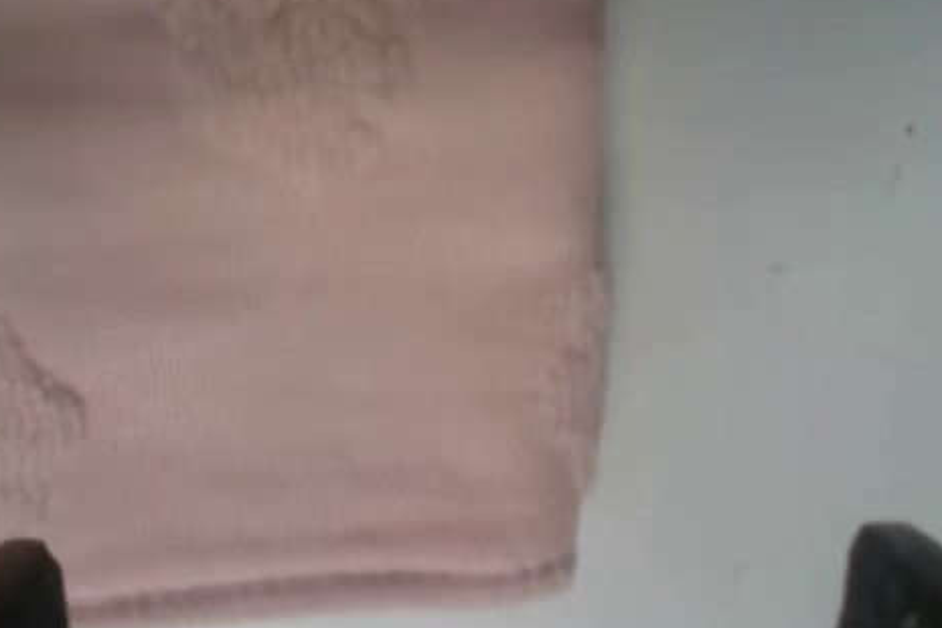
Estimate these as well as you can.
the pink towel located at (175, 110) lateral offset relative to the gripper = 0.031 meters to the left
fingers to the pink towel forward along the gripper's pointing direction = 0.042 meters
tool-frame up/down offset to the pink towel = 0.038 meters up
